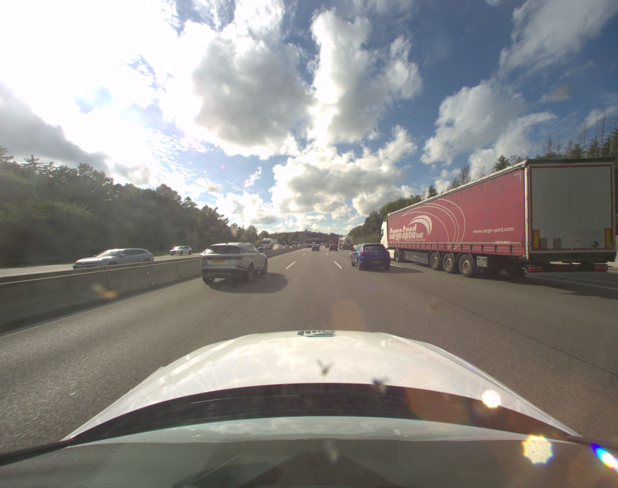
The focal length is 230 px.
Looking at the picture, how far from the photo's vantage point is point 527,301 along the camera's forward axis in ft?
18.9

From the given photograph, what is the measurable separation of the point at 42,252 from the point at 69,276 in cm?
3643

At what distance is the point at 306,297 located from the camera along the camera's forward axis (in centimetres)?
670

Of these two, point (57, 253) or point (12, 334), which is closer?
point (12, 334)

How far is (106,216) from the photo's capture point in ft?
159

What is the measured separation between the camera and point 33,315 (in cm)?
504

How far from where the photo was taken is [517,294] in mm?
6516

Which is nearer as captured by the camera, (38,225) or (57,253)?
(38,225)

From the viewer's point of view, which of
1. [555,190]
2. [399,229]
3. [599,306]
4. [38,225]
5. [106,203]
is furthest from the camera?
[106,203]

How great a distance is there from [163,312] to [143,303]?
145cm

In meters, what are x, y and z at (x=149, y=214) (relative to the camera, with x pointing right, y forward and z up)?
(-47.41, 66.79, 7.94)

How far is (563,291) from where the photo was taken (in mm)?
6802

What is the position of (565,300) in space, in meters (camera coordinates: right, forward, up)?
(6.34, 5.81, -1.45)

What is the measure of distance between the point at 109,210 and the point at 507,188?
6343cm

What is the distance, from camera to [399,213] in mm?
17573

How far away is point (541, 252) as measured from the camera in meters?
6.56

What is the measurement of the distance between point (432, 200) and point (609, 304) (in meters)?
8.10

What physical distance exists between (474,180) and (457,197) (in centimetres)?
123

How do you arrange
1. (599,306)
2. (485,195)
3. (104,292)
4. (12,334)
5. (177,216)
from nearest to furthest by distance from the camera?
(12,334) → (599,306) → (104,292) → (485,195) → (177,216)

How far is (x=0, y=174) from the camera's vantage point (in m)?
35.4

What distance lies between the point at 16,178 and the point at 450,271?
58433 mm

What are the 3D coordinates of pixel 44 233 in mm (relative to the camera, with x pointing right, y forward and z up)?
(-32911, 28325, 1140)
